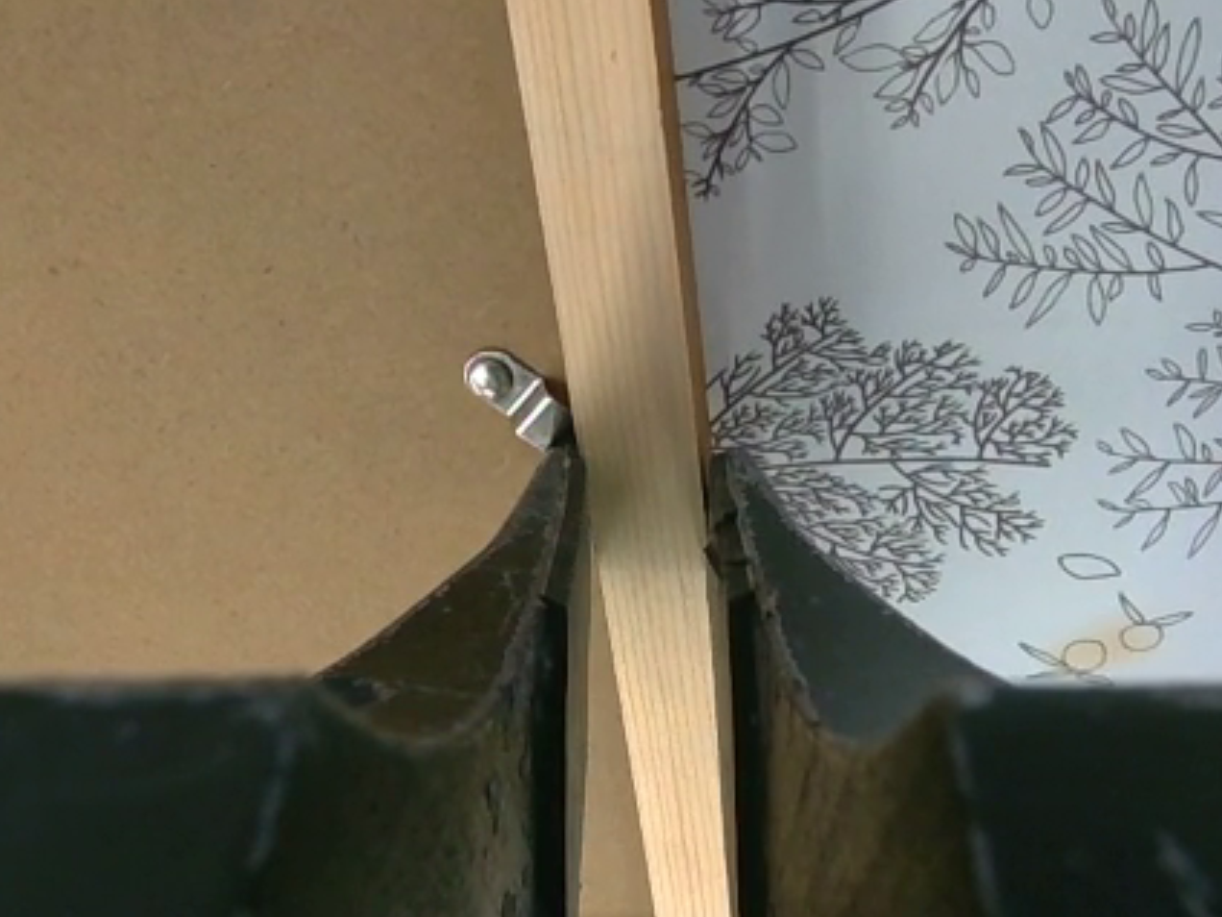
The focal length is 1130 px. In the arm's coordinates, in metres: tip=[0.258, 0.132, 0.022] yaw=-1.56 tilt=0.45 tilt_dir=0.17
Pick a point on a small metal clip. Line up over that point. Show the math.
Small metal clip: at (502, 376)
Spot straight below the gripper: (650, 477)
Error right in the picture: about -0.020 m
Error up in the picture: about 0.011 m
Picture right, in the arm's axes = (cos(yaw), sin(yaw)) = (cos(-1.56), sin(-1.56)) = (0.011, -1.000)
Picture up, in the arm's axes = (-sin(yaw), cos(yaw)) = (1.000, 0.011)
Move = error right * picture right + error up * picture up = -0.020 * (0.011, -1.000) + 0.011 * (1.000, 0.011) = (0.011, 0.020) m
Goal = tip + move = (0.258, 0.132) + (0.011, 0.020) = (0.269, 0.152) m
Length of the move = sqrt(0.011^2 + 0.020^2) = 0.023 m
Lined up before the move (within 0.02 m)? 0.023 >= 0.02, so no
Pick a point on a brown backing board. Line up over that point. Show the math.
Brown backing board: at (148, 209)
Spot straight below the gripper: (650, 477)
Error right in the picture: about -0.066 m
Error up in the picture: about 0.034 m
Picture right, in the arm's axes = (cos(yaw), sin(yaw)) = (cos(-1.56), sin(-1.56)) = (0.011, -1.000)
Picture up, in the arm's axes = (-sin(yaw), cos(yaw)) = (1.000, 0.011)
Move = error right * picture right + error up * picture up = -0.066 * (0.011, -1.000) + 0.034 * (1.000, 0.011) = (0.033, 0.066) m
Goal = tip + move = (0.258, 0.132) + (0.033, 0.066) = (0.291, 0.198) m
Length of the move = sqrt(0.033^2 + 0.066^2) = 0.074 m
Lined up before the move (within 0.02 m)? 0.074 >= 0.02, so no
